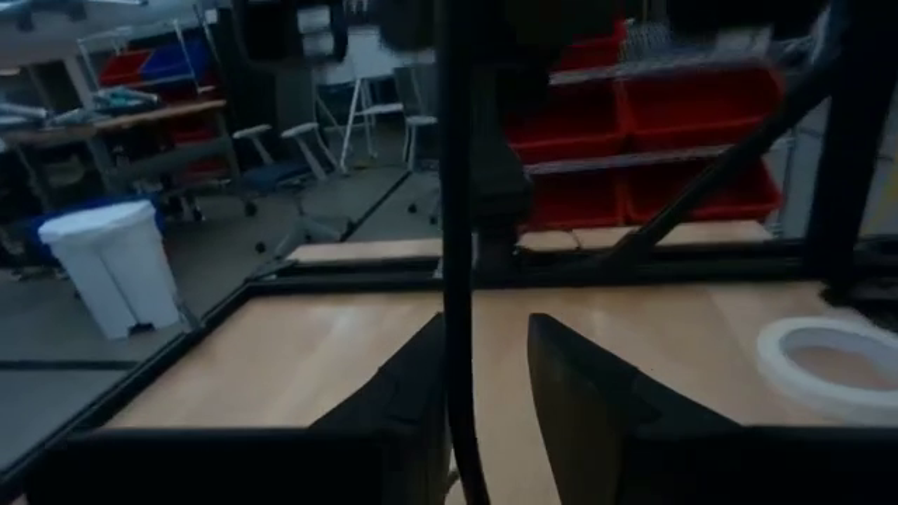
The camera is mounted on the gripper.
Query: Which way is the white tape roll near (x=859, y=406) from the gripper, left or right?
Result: Right!
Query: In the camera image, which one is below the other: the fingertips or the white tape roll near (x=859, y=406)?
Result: The white tape roll near (x=859, y=406) appears below the fingertips in the camera image.
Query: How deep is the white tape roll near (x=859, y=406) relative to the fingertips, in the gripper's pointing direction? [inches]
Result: About 6.7 inches along the axis.
